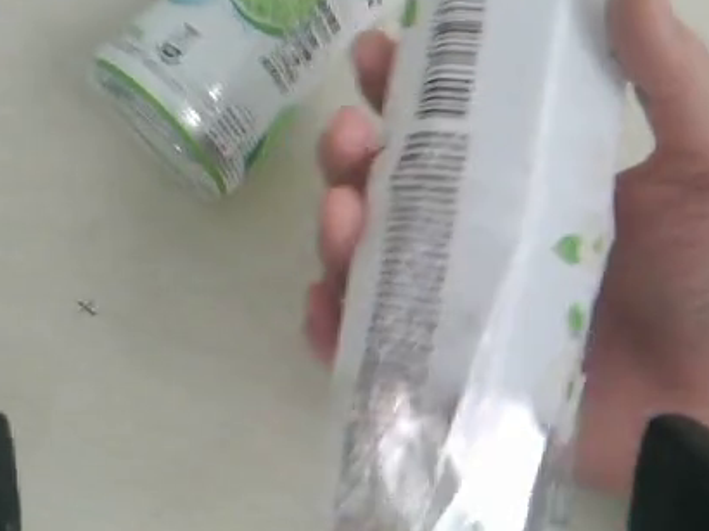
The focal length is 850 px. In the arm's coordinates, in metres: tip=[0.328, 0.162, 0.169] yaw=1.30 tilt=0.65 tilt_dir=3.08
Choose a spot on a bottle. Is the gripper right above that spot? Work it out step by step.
Bottle: at (483, 253)
Where the gripper would land: (357, 471)
Gap right in the picture ≈ 0.026 m
Gap up in the picture ≈ 0.044 m
Picture right, in the arm's axes = (cos(yaw), sin(yaw)) = (cos(1.30), sin(1.30)) = (0.267, 0.964)
Picture up, in the arm's axes = (-sin(yaw), cos(yaw)) = (-0.964, 0.267)
Move = gap right · picture right + gap up · picture up = 0.026 · (0.267, 0.964) + 0.044 · (-0.964, 0.267) = (-0.035, 0.037) m
New position = tip + move = (0.328, 0.162) + (-0.035, 0.037) = (0.293, 0.199) m
Length of the move = √((-0.035)² + 0.037²) = 0.051 m
Lined up (within 0.02 m)? 0.051 ≥ 0.02, so no
